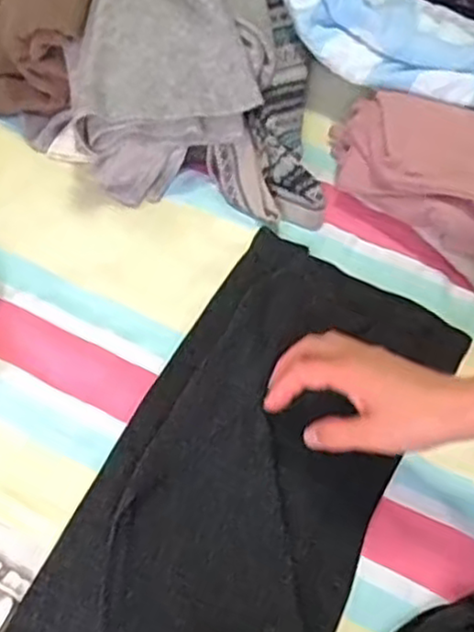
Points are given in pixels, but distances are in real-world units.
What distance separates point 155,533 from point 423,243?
373 millimetres

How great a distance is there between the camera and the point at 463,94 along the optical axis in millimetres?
733

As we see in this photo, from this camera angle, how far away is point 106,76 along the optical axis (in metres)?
0.661

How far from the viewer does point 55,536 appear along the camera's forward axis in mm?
511

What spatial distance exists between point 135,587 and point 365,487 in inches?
7.30

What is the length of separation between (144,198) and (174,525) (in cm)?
33.6

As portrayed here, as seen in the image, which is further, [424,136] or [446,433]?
[424,136]

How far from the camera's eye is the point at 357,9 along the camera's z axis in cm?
75.6

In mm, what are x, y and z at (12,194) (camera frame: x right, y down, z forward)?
(-220, -118, 700)

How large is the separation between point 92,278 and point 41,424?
0.145m

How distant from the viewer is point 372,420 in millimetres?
476

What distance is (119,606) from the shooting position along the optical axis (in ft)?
1.577

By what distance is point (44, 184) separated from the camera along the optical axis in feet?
2.317

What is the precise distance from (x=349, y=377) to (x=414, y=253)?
247mm

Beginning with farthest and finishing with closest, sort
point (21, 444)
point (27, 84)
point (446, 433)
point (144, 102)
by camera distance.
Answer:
point (27, 84)
point (144, 102)
point (21, 444)
point (446, 433)

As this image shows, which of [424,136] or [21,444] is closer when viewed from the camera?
[21,444]

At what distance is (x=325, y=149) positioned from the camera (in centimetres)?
77.9

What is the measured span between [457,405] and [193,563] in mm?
215

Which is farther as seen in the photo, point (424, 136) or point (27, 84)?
point (27, 84)

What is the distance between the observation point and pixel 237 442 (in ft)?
1.796

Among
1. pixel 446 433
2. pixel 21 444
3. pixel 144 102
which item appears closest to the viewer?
pixel 446 433

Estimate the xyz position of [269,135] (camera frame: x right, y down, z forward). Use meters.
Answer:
(0.031, -0.174, 0.709)

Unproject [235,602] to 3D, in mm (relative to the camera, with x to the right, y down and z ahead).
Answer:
(-1, 202, 491)
